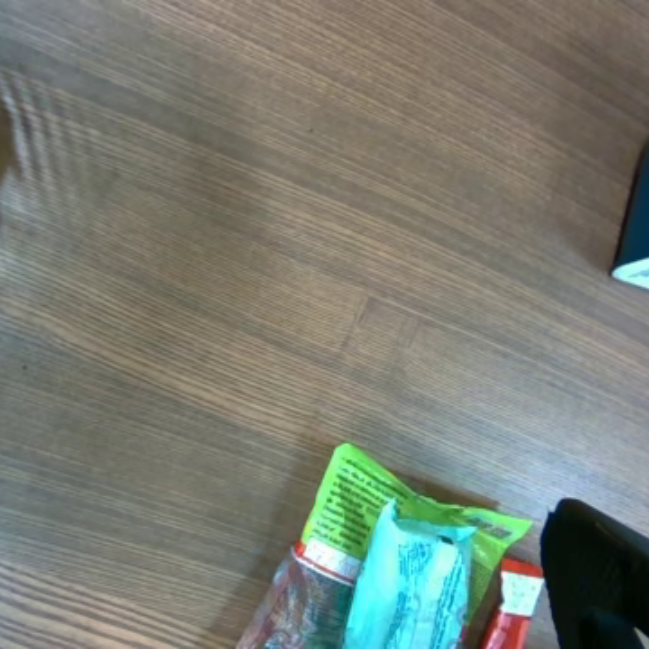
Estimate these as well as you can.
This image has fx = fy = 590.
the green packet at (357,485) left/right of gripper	right
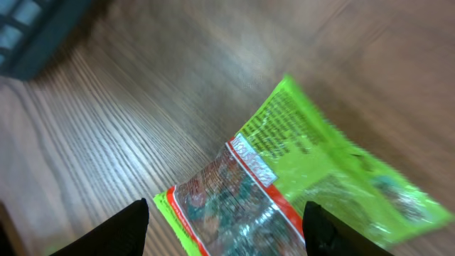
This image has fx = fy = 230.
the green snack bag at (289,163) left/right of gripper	right
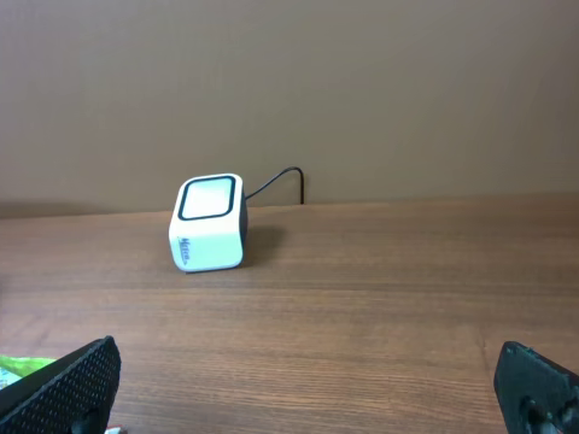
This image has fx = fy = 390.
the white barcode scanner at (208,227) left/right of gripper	left
